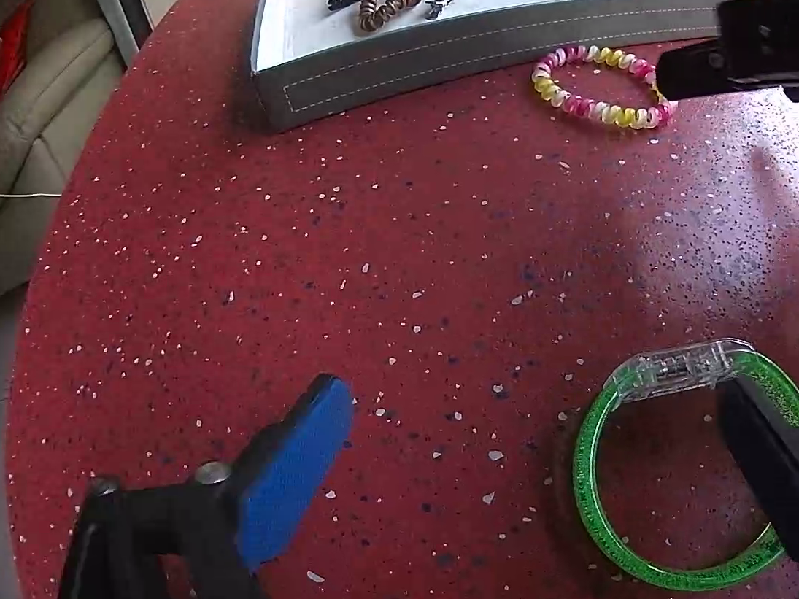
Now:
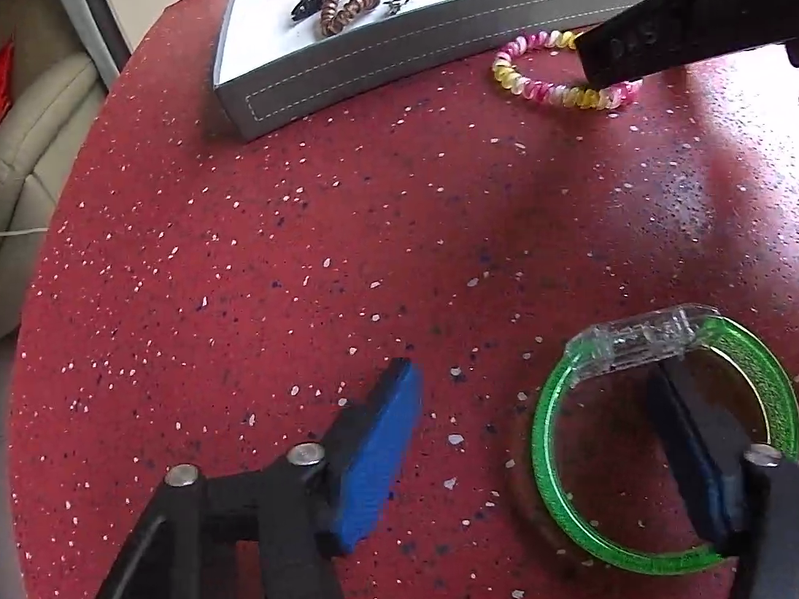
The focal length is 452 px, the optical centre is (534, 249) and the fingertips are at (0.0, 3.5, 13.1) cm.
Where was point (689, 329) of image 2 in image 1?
[725, 362]
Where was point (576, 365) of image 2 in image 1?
[621, 390]
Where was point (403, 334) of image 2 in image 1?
[445, 347]
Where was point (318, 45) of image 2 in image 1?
[362, 42]
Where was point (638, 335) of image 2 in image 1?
[680, 365]
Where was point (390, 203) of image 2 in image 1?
[433, 211]
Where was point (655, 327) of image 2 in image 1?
[694, 358]
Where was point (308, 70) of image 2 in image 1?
[350, 66]
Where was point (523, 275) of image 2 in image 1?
[566, 296]
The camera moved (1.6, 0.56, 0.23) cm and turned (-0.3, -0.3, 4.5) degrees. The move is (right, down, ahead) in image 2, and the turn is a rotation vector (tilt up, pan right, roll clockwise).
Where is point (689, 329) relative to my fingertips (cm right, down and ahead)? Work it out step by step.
Same point in image 1: (725, 362)
Lens distortion: too large to triangulate
Estimated depth ≈ 11.9 cm
Right of the camera ≈ 4.3 cm
Down from the camera ≈ 2.2 cm
From the fingertips = (right, down, depth) - fingertips = (4.3, 2.2, 11.9) - (0.0, 3.5, 13.1) = (4.3, -1.3, -1.2) cm
If I closed now, would that point be between the fingertips? maybe
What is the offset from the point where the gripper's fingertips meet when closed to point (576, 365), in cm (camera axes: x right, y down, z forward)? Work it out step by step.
Same point in image 1: (621, 390)
Lens distortion: small
Without the rotation = (621, 390) rotated by (0.3, 0.3, -4.5) degrees = (634, 380)
Shift in x = 634 - 576 = 58 px
Pixels from centre = 634 - 534 = 100 px
Depth = (focal length · move right - pixels from centre · move ahead) / shift = (452 · 1.6 - 100 · 0.23) / 58 = (723.2 - 23) / 58 = 700.2 / 58 = 12.1 cm
Right of the camera = (x - centre x) · depth / focal length = (576 - 534) · 12.1 / 452 = 1.1 cm
Down from the camera = (y - centre y) · depth / focal length = (365 - 249) · 12.1 / 452 = 3.1 cm
From the fingertips = (right, down, depth) - fingertips = (1.1, 3.1, 12.1) - (0.0, 3.5, 13.1) = (1.1, -0.4, -1.0) cm
If I closed now, would that point be between the fingertips? yes
